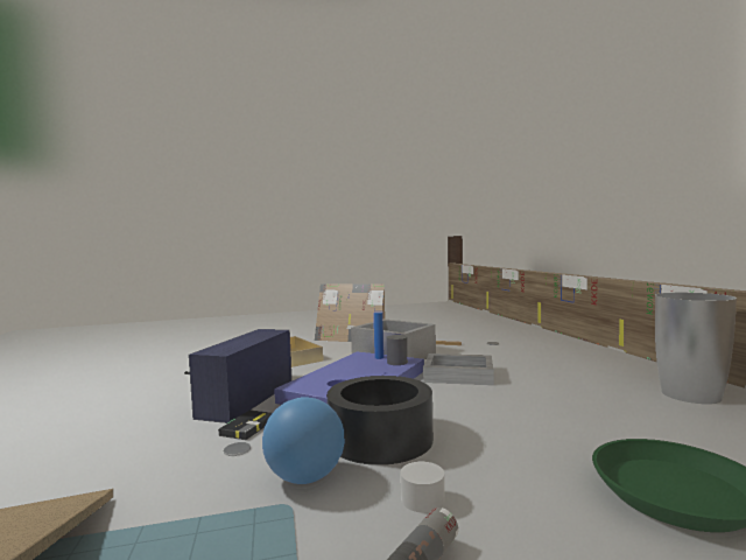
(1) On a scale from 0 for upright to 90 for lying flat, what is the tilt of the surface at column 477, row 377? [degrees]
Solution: 0 degrees.
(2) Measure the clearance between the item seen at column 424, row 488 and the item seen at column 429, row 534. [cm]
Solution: 2.2 cm.
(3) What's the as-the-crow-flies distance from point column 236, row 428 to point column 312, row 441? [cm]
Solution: 15.2 cm.
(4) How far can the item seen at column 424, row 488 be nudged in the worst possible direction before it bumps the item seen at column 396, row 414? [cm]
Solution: 4.1 cm.
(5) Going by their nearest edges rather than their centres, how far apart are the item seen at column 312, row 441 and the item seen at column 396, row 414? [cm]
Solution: 1.0 cm.
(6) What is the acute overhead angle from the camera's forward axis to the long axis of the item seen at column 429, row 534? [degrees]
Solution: 35 degrees.
